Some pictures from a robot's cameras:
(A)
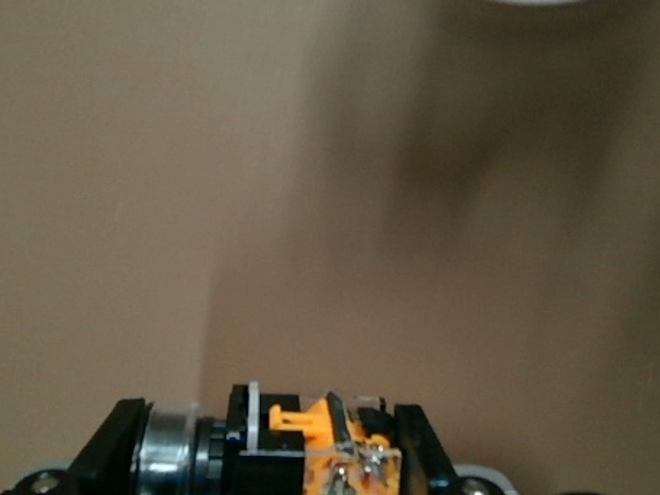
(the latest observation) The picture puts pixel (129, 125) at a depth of 31 cm.
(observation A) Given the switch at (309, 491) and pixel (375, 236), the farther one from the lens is pixel (375, 236).
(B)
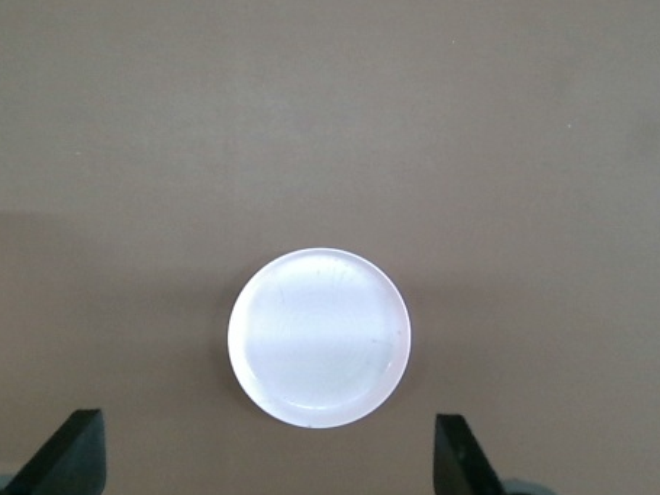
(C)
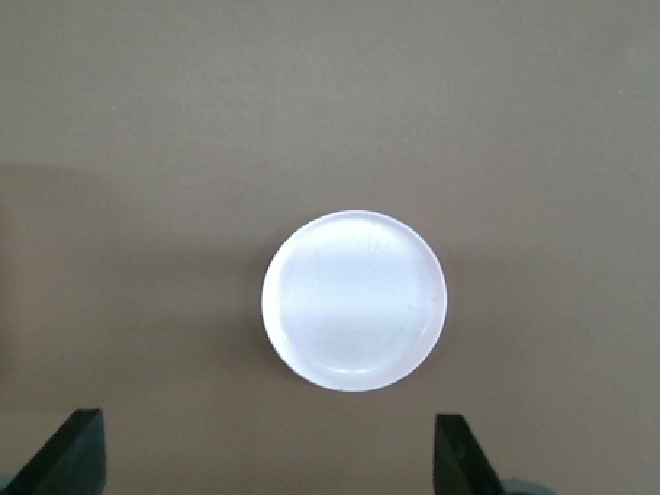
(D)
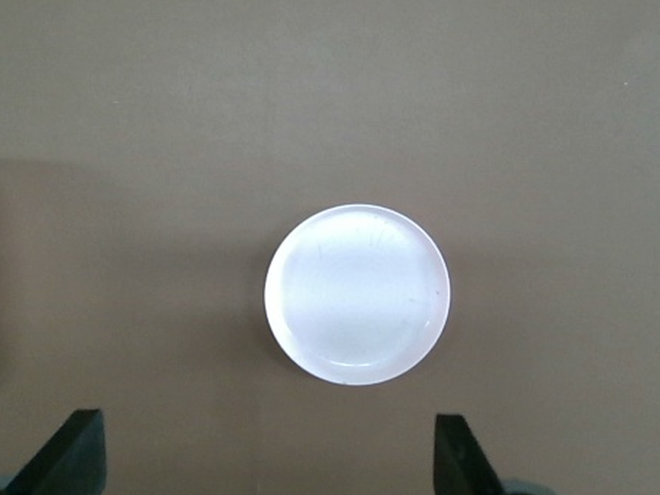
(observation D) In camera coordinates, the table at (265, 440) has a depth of 61 cm.
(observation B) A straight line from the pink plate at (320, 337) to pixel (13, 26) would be 44 cm long.
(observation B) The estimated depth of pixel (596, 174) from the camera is 60 cm.
